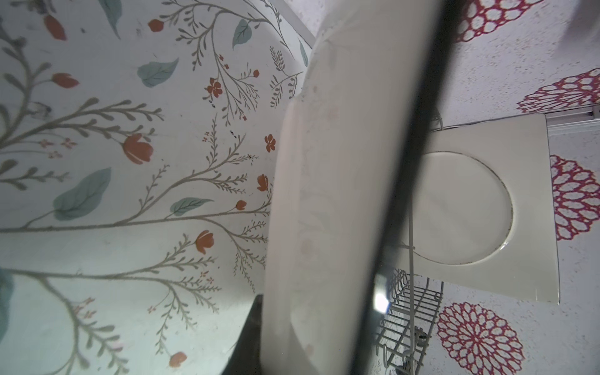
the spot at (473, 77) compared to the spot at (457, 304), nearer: spot at (473, 77)
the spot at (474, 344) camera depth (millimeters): 569
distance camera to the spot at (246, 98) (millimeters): 192
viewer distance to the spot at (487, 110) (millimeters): 520
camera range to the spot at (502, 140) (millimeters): 265
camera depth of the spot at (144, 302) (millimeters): 131
